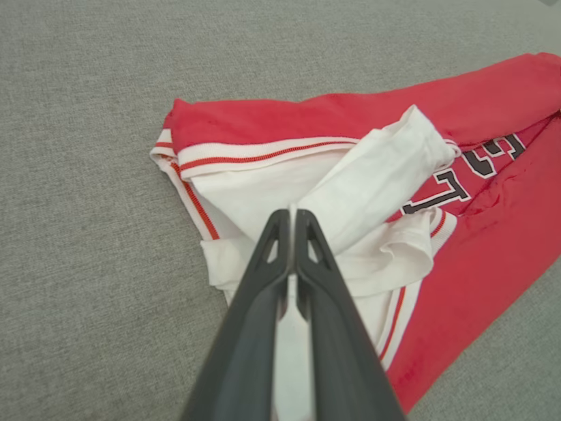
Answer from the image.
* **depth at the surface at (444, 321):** 19.1 cm
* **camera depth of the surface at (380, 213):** 14.7 cm
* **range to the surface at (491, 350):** 20.2 cm
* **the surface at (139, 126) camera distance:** 19.8 cm
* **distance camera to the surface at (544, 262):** 23.2 cm
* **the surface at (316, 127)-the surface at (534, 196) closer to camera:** The surface at (316, 127)
